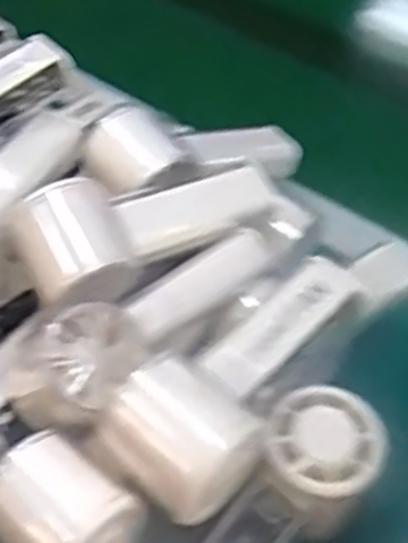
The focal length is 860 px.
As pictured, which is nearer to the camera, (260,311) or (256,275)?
(260,311)

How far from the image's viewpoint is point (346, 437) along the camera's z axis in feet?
1.41

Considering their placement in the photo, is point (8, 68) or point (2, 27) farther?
point (2, 27)

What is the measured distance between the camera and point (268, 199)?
1.692 feet

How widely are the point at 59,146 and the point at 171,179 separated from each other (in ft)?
0.27

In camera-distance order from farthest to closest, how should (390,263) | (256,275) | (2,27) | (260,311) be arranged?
(2,27) → (390,263) → (256,275) → (260,311)

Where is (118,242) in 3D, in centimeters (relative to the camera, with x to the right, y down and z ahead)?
(-4.8, -1.6, 48.0)

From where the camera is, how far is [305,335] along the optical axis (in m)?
0.45

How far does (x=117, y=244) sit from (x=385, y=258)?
18.9 cm

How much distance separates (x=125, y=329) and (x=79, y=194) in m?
0.08

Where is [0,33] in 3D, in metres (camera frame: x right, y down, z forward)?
(-0.168, -0.196, 0.691)

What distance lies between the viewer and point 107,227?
0.48 metres

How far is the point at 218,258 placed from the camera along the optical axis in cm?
48.9

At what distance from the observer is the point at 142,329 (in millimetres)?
445

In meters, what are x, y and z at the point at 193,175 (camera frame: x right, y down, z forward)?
(-0.006, -0.057, 0.510)

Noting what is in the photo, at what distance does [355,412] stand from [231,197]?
5.71 inches

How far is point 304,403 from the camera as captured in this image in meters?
0.44

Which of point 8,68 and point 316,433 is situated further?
point 8,68

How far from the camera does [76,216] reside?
46.6 centimetres

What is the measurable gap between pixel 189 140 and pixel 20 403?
0.686 feet

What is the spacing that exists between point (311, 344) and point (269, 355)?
1.18 inches

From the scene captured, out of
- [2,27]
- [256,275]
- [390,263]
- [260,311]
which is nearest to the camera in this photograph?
[260,311]

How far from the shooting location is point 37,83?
0.52 m
